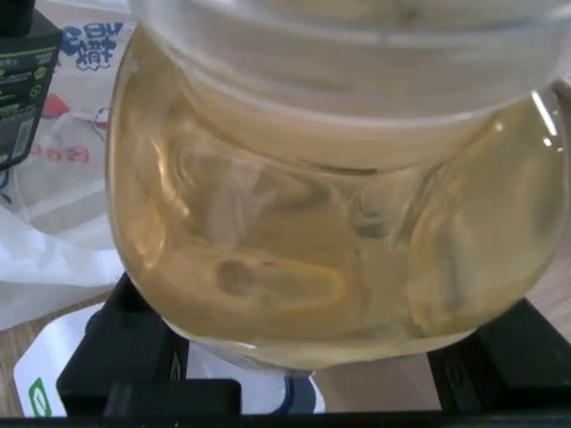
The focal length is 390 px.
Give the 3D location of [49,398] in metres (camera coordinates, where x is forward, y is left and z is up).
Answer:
(0.153, 0.097, -0.076)

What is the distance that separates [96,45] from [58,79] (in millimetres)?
40

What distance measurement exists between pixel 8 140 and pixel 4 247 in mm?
95

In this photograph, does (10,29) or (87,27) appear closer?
(10,29)

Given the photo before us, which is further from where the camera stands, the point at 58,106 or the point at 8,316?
the point at 58,106

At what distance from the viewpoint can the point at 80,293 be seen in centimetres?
18.6

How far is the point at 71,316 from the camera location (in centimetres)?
15.6

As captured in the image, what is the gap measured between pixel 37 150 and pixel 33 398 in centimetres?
17.6

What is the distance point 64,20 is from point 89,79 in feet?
0.148

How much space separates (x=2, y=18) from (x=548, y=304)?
47.3 centimetres

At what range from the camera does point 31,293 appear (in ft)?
0.579

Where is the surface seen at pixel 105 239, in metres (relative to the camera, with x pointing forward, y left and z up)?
(0.235, 0.112, -0.016)

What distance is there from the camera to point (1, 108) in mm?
198

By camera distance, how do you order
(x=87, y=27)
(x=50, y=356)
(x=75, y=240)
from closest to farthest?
(x=50, y=356)
(x=75, y=240)
(x=87, y=27)

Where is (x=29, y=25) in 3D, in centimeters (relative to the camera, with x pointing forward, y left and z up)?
(18.1, 12.6, 9.3)

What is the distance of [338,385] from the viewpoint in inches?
12.14

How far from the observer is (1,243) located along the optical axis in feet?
0.521

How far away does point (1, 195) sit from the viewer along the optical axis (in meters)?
0.225

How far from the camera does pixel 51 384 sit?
0.153 meters

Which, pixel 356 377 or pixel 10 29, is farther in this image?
pixel 356 377

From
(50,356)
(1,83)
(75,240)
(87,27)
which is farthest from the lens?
(87,27)

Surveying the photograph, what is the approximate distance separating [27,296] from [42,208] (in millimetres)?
81

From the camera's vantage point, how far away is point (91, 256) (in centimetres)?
18.2
